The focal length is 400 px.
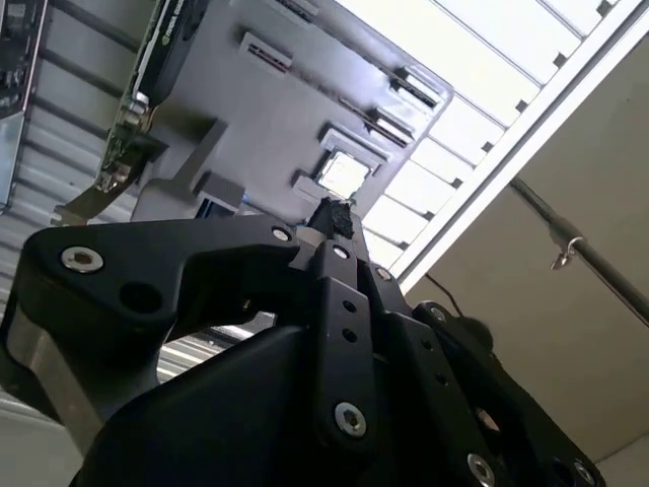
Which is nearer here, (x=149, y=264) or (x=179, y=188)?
(x=149, y=264)

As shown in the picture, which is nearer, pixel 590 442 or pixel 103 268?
pixel 103 268

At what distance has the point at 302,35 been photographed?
287mm

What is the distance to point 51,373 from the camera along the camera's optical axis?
2.65 inches

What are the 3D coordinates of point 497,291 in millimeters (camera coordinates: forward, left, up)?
(1503, -654, -185)

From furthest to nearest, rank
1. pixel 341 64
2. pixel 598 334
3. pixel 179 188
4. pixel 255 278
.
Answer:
pixel 598 334 → pixel 341 64 → pixel 179 188 → pixel 255 278

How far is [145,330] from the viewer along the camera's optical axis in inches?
2.54

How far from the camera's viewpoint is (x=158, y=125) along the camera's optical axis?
1.049 feet

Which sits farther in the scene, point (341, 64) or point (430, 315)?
point (341, 64)

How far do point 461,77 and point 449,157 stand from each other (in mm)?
66

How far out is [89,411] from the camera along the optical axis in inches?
2.37

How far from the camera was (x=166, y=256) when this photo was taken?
8.1 centimetres

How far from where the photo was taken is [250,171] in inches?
13.50

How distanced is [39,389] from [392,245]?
347 mm

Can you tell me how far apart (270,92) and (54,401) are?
28.0cm

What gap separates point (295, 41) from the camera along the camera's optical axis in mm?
289

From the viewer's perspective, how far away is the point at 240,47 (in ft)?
0.89

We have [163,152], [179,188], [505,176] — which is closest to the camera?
[179,188]

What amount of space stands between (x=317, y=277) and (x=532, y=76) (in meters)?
0.30

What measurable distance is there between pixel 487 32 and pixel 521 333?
1594mm

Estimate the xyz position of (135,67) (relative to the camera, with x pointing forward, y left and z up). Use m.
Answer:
(0.227, 0.107, 0.100)

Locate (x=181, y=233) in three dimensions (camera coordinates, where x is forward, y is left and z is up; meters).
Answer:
(0.090, 0.032, 0.002)

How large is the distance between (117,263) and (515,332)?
179.5cm
